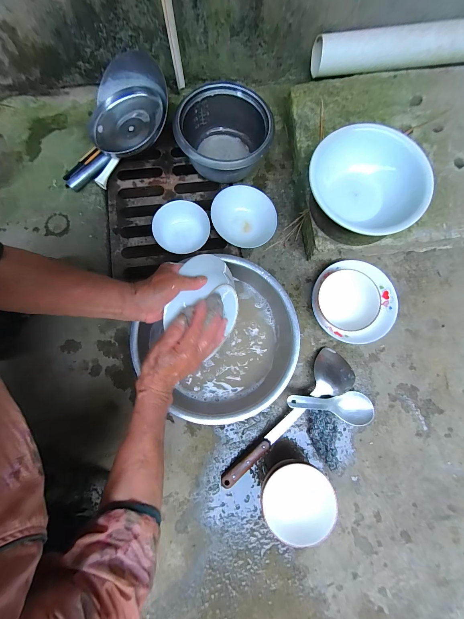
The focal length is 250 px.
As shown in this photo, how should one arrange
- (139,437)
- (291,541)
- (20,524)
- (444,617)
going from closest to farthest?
(20,524), (139,437), (291,541), (444,617)

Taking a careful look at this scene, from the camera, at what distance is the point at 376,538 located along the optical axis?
1.644 feet

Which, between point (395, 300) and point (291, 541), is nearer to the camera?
point (291, 541)

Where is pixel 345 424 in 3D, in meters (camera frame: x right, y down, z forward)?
(0.241, 0.245, 0.533)

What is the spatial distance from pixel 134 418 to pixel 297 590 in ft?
1.63

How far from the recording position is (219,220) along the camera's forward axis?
1.902 feet

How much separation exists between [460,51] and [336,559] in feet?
3.79

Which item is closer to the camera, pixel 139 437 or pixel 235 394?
pixel 139 437

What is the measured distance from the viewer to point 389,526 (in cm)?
50.7

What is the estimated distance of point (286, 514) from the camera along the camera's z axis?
44.3 cm

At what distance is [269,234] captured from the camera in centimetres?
56.5

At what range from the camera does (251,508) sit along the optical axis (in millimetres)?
502

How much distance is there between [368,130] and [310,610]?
2.986 feet

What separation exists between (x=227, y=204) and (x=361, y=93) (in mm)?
436

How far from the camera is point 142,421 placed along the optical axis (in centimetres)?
31.8

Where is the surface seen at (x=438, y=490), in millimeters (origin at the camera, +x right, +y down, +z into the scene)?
(428, 376, 522)

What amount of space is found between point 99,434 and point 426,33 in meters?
1.15

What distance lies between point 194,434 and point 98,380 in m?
0.24

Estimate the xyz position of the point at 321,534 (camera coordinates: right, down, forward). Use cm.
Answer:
(15.1, 38.1, 42.6)

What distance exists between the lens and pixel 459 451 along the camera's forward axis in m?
0.54

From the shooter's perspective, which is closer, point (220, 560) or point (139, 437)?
point (139, 437)

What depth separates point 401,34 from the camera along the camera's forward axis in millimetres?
577

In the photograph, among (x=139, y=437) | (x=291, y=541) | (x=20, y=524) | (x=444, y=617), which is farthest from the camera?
(x=444, y=617)
